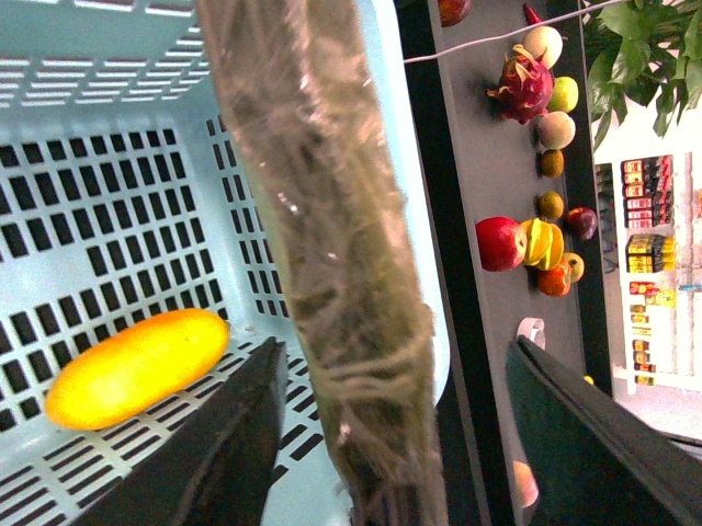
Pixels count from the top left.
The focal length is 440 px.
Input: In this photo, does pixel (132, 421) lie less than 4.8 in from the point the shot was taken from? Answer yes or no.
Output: No.
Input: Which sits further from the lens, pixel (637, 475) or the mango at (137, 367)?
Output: mango at (137, 367)
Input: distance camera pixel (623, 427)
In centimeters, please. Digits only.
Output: 7.0
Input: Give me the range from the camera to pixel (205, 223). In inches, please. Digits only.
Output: 14.6
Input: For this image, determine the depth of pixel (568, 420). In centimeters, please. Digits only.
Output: 7.6
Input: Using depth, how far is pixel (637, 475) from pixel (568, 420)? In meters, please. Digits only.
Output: 0.015
